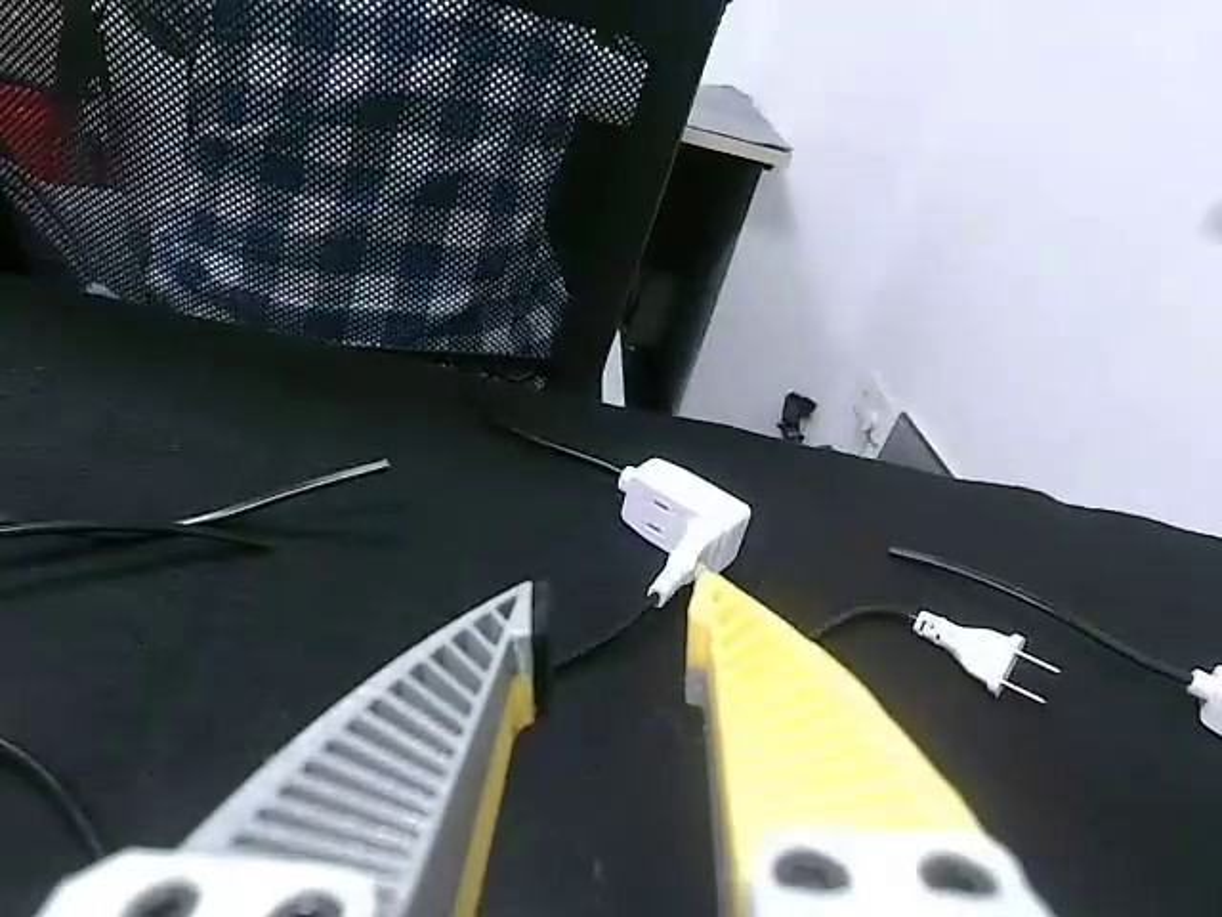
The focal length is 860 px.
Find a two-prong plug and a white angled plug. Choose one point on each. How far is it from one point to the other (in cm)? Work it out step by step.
Two-prong plug: pixel (984, 654), depth ≈ 32.5 cm
White angled plug: pixel (680, 514), depth ≈ 33.5 cm
Gap in the image plane ≈ 12.4 cm
Depth gap = 33.5 − 32.5 = 1.0 cm
Straight-line distance = √(gap in the image plane² + depth gap²) = √(12.4² + 1.0²) = 12.4 cm
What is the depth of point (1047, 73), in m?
1.214
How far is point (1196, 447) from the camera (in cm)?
91.0
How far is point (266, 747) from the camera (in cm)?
22.8
